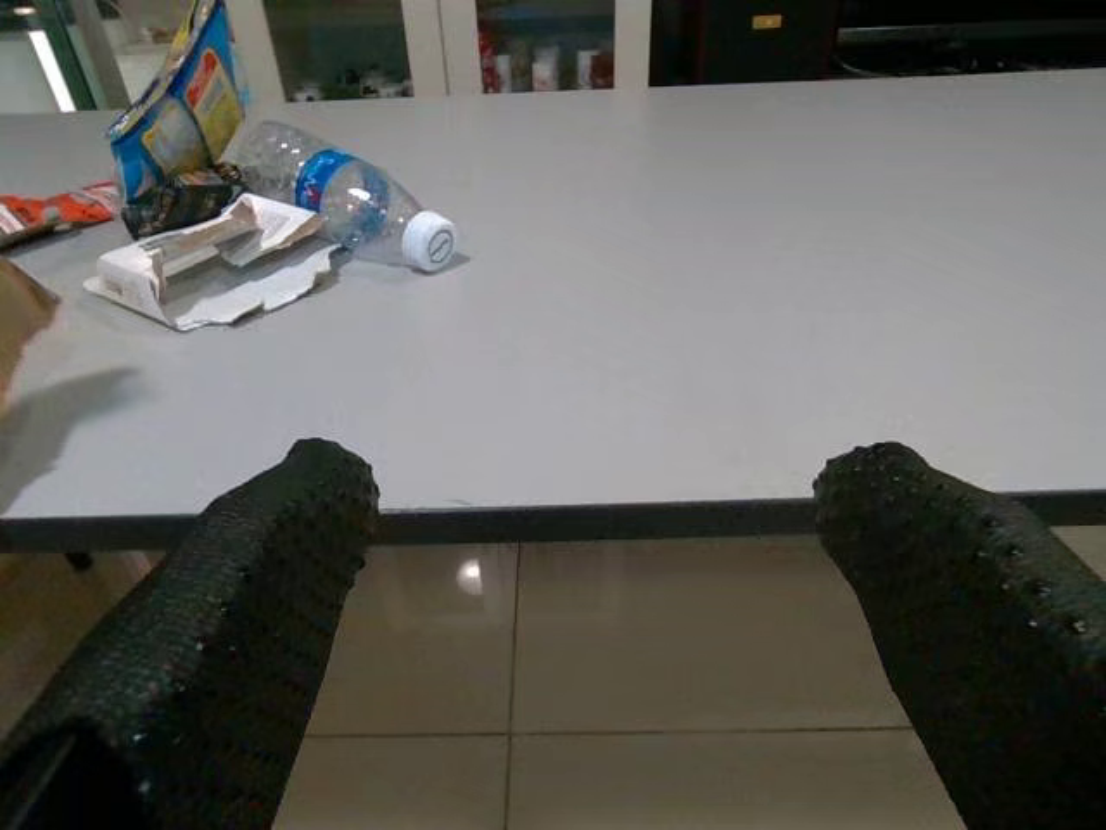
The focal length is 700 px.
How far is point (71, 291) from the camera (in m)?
0.38
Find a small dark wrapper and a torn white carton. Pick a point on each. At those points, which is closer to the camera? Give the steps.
Small dark wrapper: pixel (194, 197), depth ~ 41.7 cm
Torn white carton: pixel (201, 275), depth ~ 37.0 cm
Comparison: 37.0 < 41.7
Answer: torn white carton
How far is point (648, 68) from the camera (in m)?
1.17
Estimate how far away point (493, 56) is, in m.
1.18
